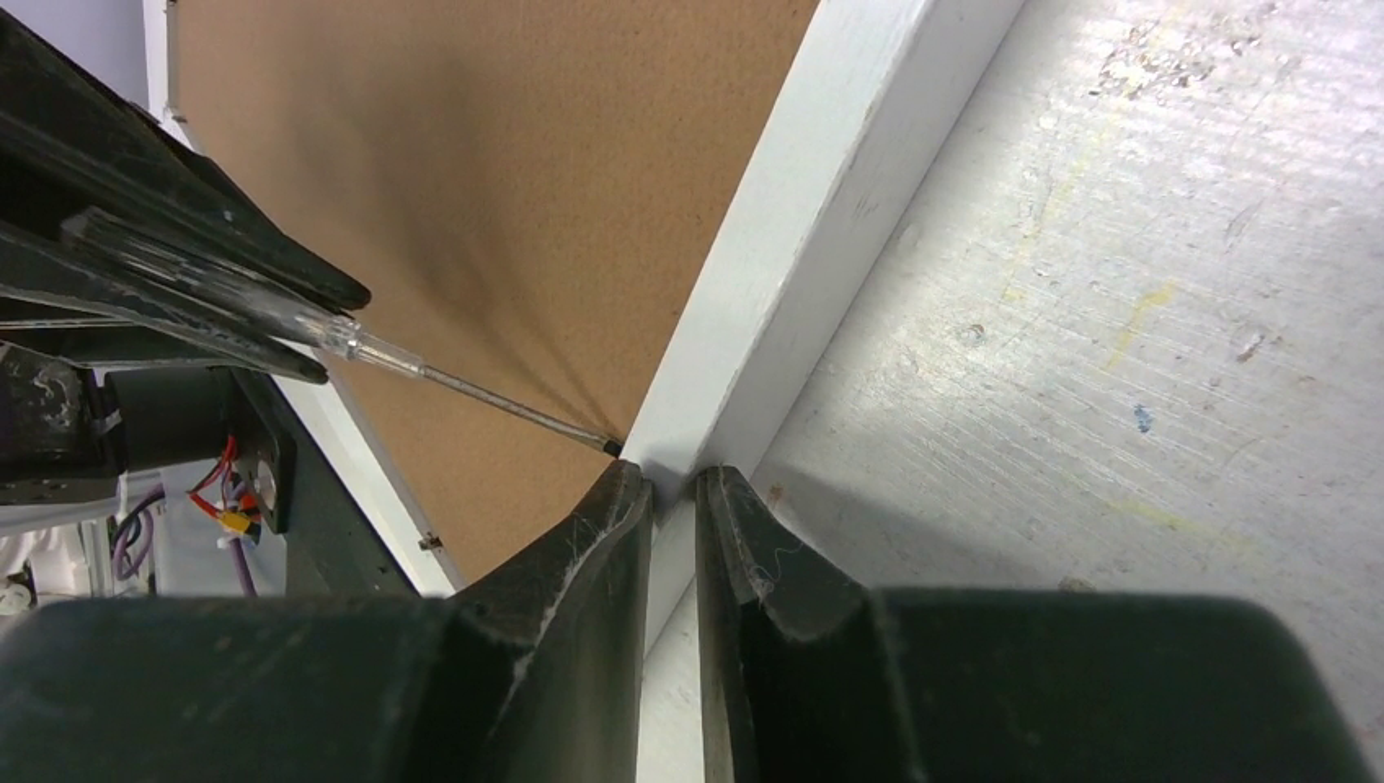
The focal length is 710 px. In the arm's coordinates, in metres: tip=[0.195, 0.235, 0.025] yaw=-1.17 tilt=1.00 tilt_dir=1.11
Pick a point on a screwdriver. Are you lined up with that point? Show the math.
Screwdriver: at (247, 294)
Going straight down, the gripper lands at: (672, 477)
Error right in the picture ≈ -0.081 m
Error up in the picture ≈ 0.037 m
Picture right, in the arm's axes = (cos(yaw), sin(yaw)) = (cos(-1.17), sin(-1.17)) = (0.390, -0.921)
Picture up, in the arm's axes = (-sin(yaw), cos(yaw)) = (0.921, 0.390)
Move = error right · picture right + error up · picture up = -0.081 · (0.390, -0.921) + 0.037 · (0.921, 0.390) = (0.002, 0.089) m
New position = tip + move = (0.195, 0.235) + (0.002, 0.089) = (0.197, 0.324) m
Distance to move = √(0.002² + 0.089²) = 0.089 m
Lined up (within 0.02 m)? 0.089 ≥ 0.02, so no
